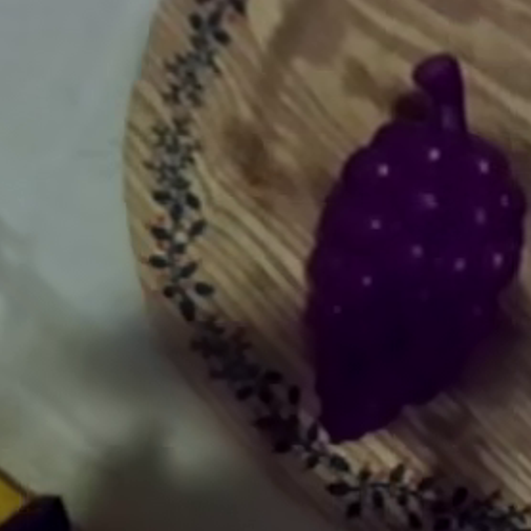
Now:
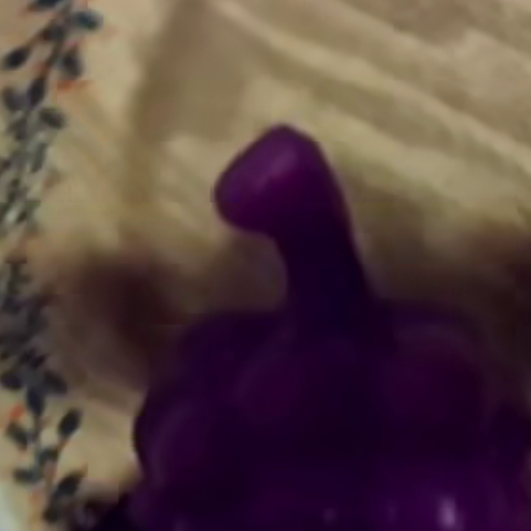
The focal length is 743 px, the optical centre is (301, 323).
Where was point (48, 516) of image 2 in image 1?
[168, 293]
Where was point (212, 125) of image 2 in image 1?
[321, 55]
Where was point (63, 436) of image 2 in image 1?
[190, 237]
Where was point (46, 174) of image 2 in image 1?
[211, 70]
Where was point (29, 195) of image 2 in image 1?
[198, 82]
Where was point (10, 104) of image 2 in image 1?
[195, 24]
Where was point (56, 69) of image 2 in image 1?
[229, 7]
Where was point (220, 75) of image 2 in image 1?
[330, 26]
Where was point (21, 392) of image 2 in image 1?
[167, 205]
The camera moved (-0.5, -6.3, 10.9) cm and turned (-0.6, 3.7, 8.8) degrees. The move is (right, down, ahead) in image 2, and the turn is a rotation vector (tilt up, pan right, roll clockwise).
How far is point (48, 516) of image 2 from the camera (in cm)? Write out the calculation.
Match in image 1: (168, 293)
Lens distortion: too large to triangulate
Depth ≈ 20.9 cm
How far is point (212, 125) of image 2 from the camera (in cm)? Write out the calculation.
Match in image 1: (321, 55)
Lens distortion: too large to triangulate
Depth ≈ 18.0 cm
